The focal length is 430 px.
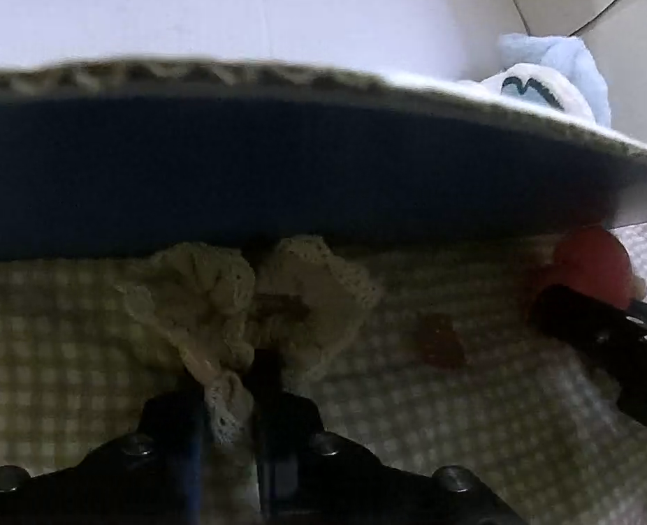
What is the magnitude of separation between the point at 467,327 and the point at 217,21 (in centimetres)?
15.5

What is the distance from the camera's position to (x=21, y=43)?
0.398ft

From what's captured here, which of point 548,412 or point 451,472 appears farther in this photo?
point 548,412

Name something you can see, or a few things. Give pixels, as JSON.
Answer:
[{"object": "blue cardboard box", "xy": [164, 164]}, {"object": "beige lace scrunchie", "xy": [234, 304]}]

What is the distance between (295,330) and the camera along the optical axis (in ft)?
0.381

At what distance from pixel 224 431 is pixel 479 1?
0.259m

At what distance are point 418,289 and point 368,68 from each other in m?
0.095

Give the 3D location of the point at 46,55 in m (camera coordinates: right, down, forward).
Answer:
(-0.102, -0.080, 0.125)

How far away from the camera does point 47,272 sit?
0.342 ft

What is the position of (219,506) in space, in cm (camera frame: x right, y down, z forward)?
(-2.5, 6.6, 10.0)

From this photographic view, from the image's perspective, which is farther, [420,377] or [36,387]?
[420,377]

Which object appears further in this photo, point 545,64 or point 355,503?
point 545,64

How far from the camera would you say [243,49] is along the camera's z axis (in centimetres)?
15.3

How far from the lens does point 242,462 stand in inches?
4.19

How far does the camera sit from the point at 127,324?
0.351ft

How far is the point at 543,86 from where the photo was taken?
0.431 ft

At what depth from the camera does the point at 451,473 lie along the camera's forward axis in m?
0.074

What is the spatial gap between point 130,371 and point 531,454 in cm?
14.0
